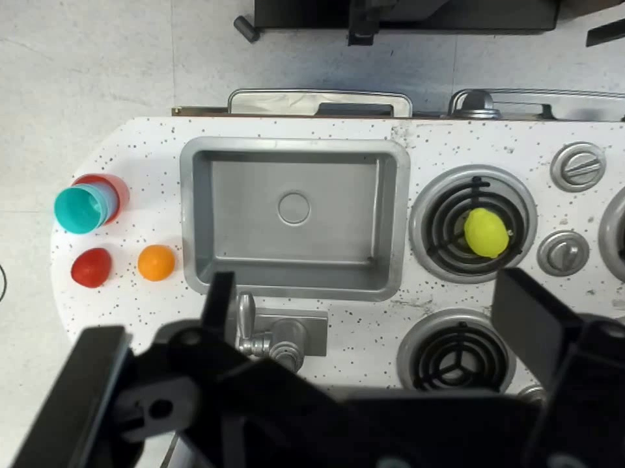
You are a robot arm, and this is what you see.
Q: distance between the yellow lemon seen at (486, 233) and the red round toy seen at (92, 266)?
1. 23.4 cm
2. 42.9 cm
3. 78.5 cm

2

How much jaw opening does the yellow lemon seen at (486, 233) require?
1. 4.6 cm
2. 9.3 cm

1

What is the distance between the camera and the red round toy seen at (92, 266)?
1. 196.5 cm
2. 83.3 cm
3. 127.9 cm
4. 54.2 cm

4

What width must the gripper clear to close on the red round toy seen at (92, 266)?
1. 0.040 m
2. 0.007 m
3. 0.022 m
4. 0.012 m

1

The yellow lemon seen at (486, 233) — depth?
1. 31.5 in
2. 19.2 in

2

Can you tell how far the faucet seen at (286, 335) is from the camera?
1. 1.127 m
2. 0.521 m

2

